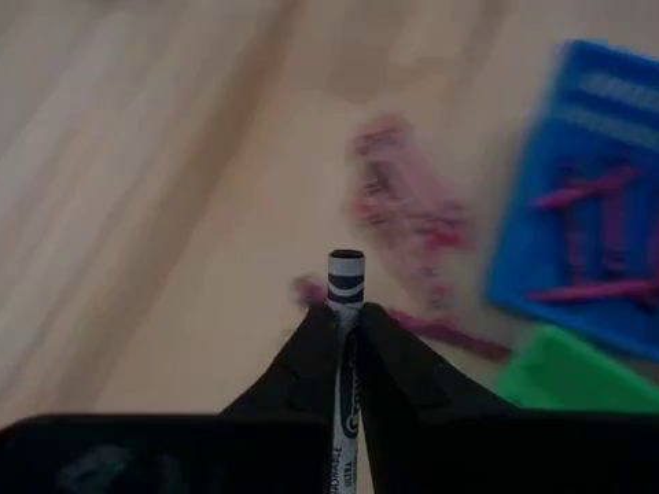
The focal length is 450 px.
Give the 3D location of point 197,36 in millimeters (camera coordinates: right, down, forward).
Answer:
(-93, -148, 308)

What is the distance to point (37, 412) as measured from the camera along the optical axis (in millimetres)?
235

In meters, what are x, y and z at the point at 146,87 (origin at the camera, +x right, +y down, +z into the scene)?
(-0.125, -0.109, 0.295)

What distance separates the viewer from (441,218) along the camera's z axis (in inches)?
10.51

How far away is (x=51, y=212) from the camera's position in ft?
0.881

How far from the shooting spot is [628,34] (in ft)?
1.025

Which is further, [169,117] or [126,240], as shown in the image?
[169,117]

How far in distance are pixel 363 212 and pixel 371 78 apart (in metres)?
0.096

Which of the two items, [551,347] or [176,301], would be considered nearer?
[551,347]

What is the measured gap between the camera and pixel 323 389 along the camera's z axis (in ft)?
0.215

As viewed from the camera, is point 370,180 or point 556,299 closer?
point 556,299

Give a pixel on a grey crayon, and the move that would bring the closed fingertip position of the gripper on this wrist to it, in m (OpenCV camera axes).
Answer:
(343, 309), offset (-0.001, -0.006, -0.011)

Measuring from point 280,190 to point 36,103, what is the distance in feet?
0.597

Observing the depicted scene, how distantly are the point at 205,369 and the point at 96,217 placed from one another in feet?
0.386

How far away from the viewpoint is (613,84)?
253 millimetres

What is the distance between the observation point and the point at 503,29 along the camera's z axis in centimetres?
31.2

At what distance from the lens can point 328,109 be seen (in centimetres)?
29.2

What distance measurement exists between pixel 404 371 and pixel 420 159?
0.747 ft
